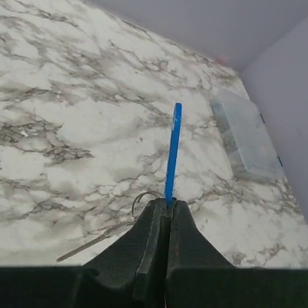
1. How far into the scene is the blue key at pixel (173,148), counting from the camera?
I'd say 13.9 centimeters.
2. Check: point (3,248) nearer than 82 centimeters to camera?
Yes
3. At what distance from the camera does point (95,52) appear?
That's 58.2 centimeters.
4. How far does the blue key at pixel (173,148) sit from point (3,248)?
~26.2 centimeters
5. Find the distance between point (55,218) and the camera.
Close to 38.1 centimeters.
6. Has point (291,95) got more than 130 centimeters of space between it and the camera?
No
